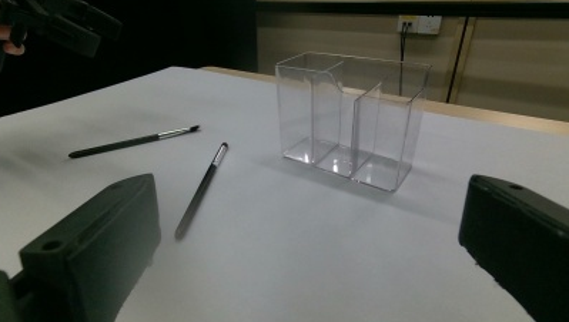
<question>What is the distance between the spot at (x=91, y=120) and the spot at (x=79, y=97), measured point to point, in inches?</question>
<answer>That's roughly 6 inches.</answer>
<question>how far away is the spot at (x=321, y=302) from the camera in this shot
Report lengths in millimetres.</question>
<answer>189 millimetres.</answer>
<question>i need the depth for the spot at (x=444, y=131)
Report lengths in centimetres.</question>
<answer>Estimated at 37 centimetres.</answer>
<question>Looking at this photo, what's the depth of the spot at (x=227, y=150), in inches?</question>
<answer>Approximately 14 inches.</answer>
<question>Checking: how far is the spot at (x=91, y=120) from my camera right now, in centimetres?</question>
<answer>About 46 centimetres from the camera.</answer>
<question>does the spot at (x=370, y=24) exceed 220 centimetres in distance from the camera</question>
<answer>nope</answer>
